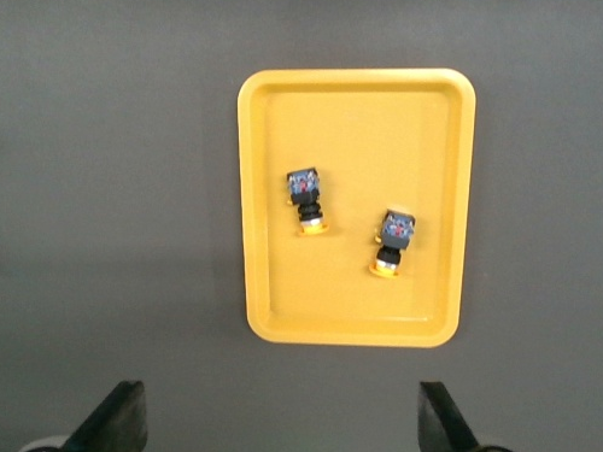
### depth of the tray near <350, 124>
I need it in metres.
About 0.554 metres

### Which of the two, point <83, 400> or point <464, 445>, is further from the camera?
Point <83, 400>

### Camera distance of point <34, 285> in metres?
About 0.653 metres

### Relative to the camera, is point <585, 127> farther off than point <40, 322>?
No

### Guess how far point <519, 313> is from the lens. I need it in metres.
About 0.590 metres

### Point <123, 29> — depth in metres?
About 0.558 metres

